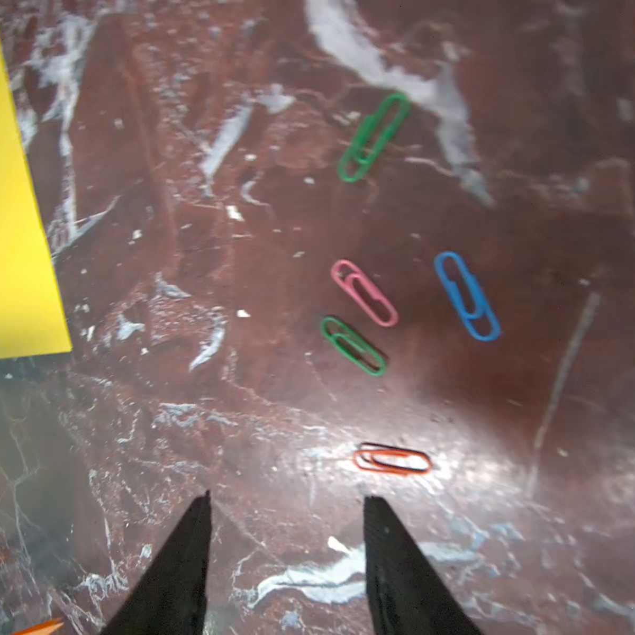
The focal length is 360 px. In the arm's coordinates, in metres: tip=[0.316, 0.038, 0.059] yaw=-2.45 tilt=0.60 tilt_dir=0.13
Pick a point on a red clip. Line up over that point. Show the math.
Red clip: pixel (391, 458)
Where the gripper would land: (354, 433)
Error right in the image ≈ 0.015 m
Error up in the image ≈ -0.006 m
Image right, in the arm's axes = (cos(yaw), sin(yaw)) = (cos(-2.45), sin(-2.45)) = (-0.770, -0.638)
Image up, in the arm's axes = (-sin(yaw), cos(yaw)) = (0.638, -0.770)
Move = error right * image right + error up * image up = 0.015 * (-0.770, -0.638) + (-0.006) * (0.638, -0.770) = (-0.015, -0.005) m
Target = tip + move = (0.316, 0.038) + (-0.015, -0.005) = (0.301, 0.033) m
Length of the move = sqrt((-0.015)^2 + (-0.005)^2) = 0.016 m
Already lined up (within 0.02 m)? 0.016 < 0.02, so yes
